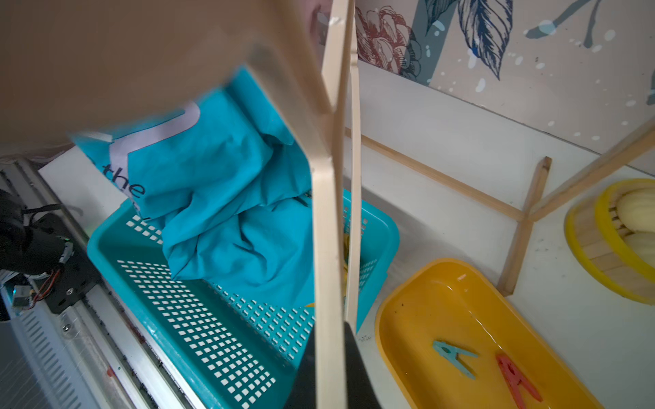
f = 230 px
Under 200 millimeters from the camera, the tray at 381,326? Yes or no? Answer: no
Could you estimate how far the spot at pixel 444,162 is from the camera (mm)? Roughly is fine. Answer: roughly 466 millimeters
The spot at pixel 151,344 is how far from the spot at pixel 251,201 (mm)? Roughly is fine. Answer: roughly 283 millimeters
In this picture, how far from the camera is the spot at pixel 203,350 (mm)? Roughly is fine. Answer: roughly 269 millimeters
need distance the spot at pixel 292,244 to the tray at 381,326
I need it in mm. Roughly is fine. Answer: roughly 151 millimeters
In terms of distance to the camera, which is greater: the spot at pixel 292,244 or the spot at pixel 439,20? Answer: the spot at pixel 439,20
